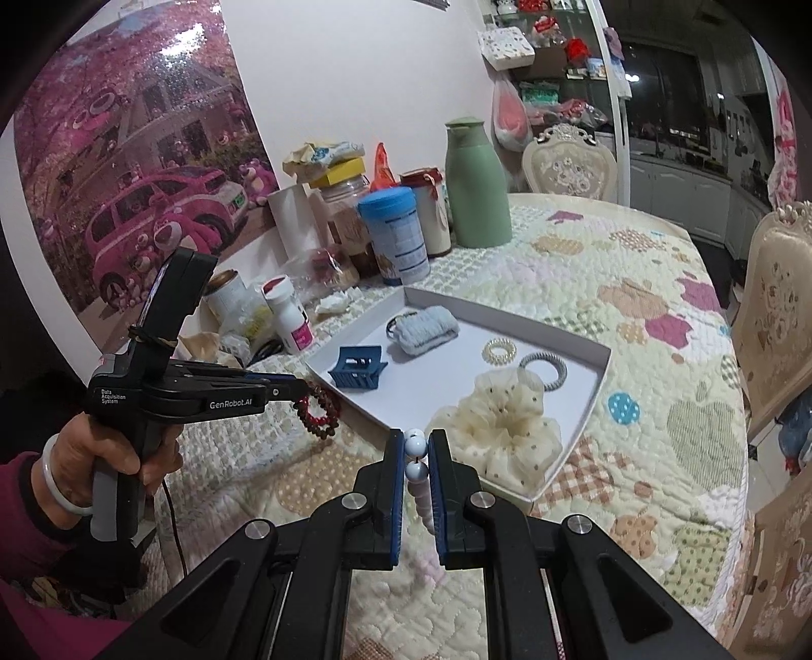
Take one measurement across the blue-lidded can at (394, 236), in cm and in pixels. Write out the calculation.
Actual size ≈ 9.2 cm
Endpoints: (373, 244), (421, 228)
Apparent size = √((421 - 373)² + (244 - 228)²) = 51 px
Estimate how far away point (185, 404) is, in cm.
14.2
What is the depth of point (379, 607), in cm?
20.0
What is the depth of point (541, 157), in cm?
120.1
